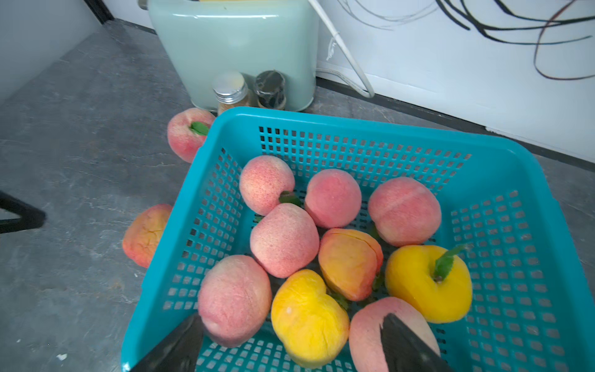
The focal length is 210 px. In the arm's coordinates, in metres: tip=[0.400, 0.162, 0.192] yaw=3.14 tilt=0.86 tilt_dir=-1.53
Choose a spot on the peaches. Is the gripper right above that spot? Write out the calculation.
Peaches: at (283, 238)
Going straight down, the gripper lands at: (298, 290)
Error right in the image ≈ -0.014 m
Error up in the image ≈ 0.047 m
Image right, in the arm's axes = (cos(yaw), sin(yaw)) = (cos(3.14), sin(3.14)) = (-1.000, 0.002)
Image up, in the arm's axes = (-sin(yaw), cos(yaw)) = (-0.002, -1.000)
Move = error right × image right + error up × image up = -0.014 × (-1.000, 0.002) + 0.047 × (-0.002, -1.000) = (0.014, -0.047) m
Goal = tip + move = (0.400, 0.162) + (0.014, -0.047) = (0.414, 0.115) m
Length of the move = √(0.014² + (-0.047)²) = 0.049 m
Lined up (within 0.02 m)? 0.049 ≥ 0.02, so no
